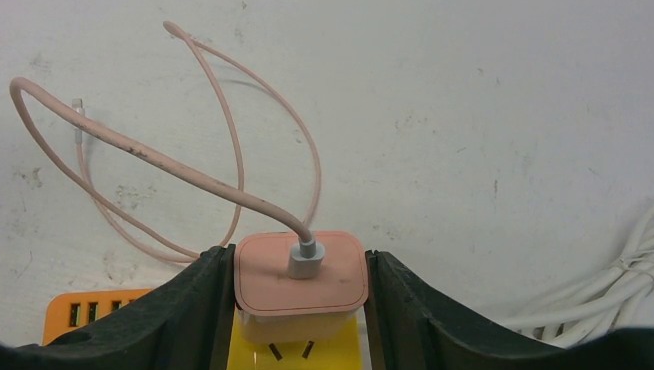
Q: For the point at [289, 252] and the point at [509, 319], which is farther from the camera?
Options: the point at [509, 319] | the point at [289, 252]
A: the point at [509, 319]
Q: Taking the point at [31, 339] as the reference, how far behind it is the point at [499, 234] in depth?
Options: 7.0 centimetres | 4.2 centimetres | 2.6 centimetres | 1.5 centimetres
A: 7.0 centimetres
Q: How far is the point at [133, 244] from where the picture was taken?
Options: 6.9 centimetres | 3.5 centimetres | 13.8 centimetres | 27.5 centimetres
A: 27.5 centimetres
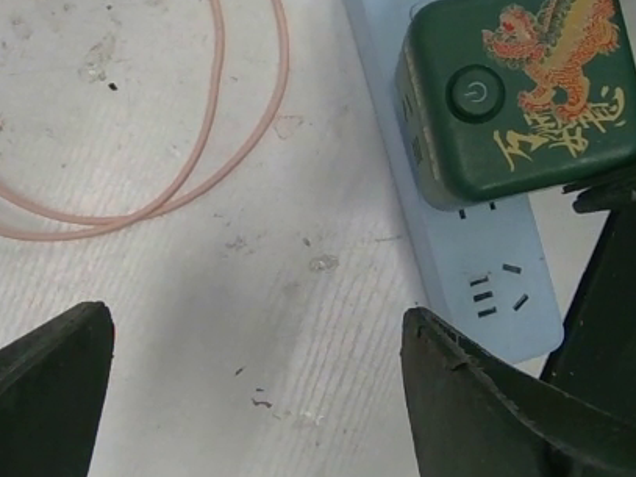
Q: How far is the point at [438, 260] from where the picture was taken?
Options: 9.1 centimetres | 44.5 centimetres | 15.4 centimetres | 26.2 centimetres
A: 26.2 centimetres
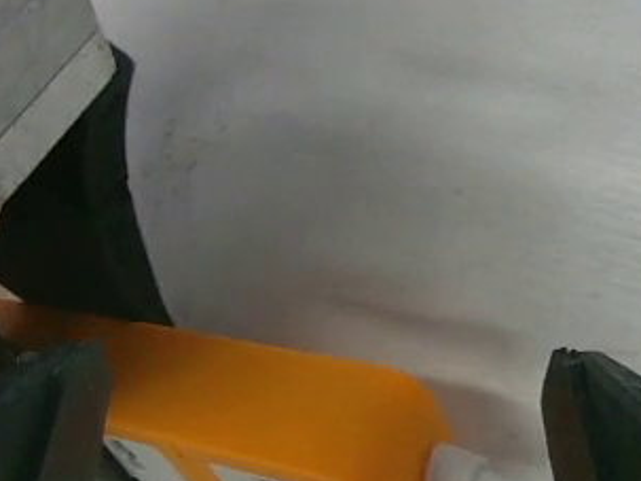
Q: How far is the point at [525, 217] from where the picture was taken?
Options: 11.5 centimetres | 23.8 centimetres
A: 23.8 centimetres
